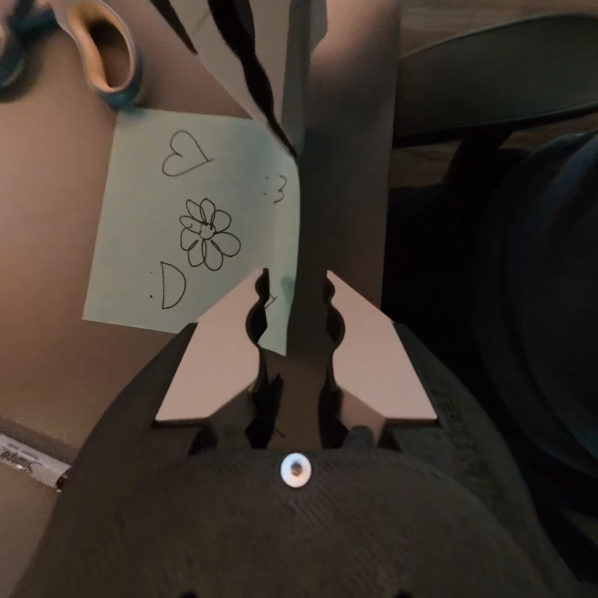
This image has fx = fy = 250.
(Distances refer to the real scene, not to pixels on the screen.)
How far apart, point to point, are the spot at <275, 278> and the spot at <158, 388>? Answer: I get 109 mm.
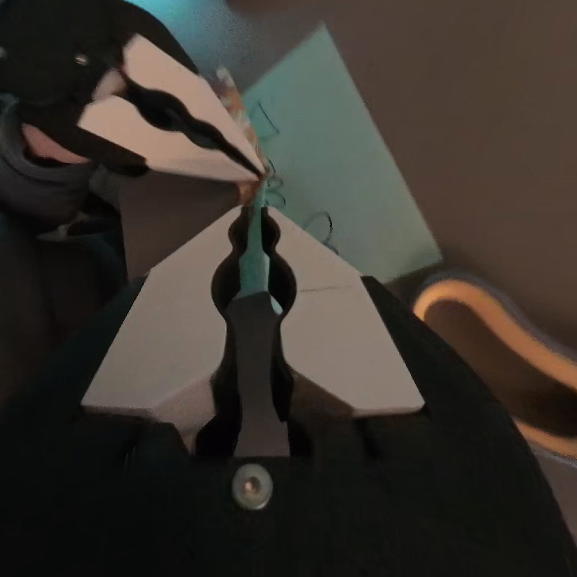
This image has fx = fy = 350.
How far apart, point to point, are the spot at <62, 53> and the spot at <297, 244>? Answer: I get 175 mm.
